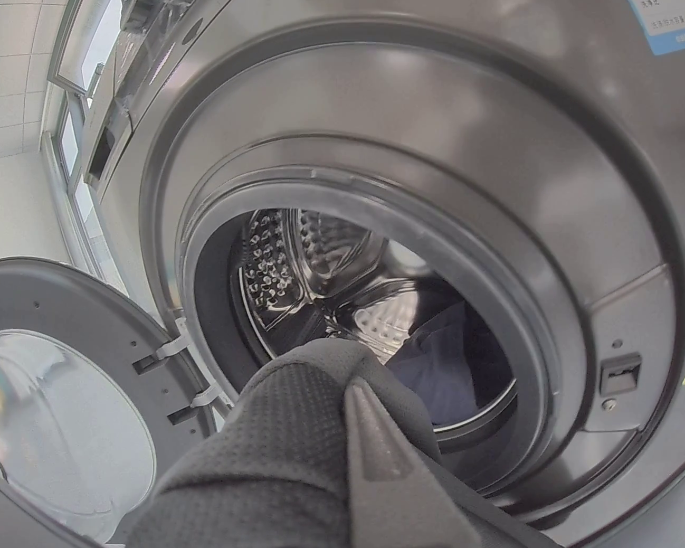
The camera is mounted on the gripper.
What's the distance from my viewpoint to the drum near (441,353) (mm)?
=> 335 millimetres.
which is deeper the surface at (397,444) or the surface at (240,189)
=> The surface at (240,189).
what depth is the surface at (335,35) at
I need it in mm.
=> 90 millimetres.
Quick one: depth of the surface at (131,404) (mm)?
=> 261 millimetres.
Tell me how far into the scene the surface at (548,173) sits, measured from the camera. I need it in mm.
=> 84 millimetres.
